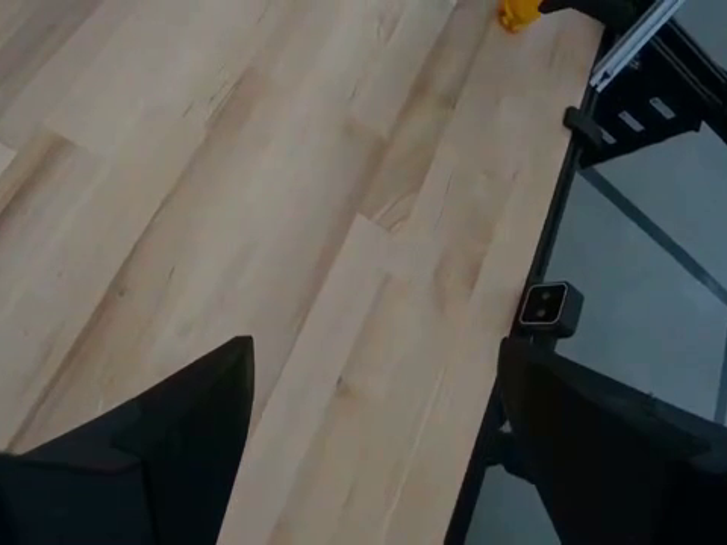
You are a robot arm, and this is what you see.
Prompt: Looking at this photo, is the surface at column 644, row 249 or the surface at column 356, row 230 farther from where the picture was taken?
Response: The surface at column 644, row 249

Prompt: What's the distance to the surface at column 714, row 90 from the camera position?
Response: 71.1 cm

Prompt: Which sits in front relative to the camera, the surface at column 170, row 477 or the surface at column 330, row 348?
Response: The surface at column 170, row 477

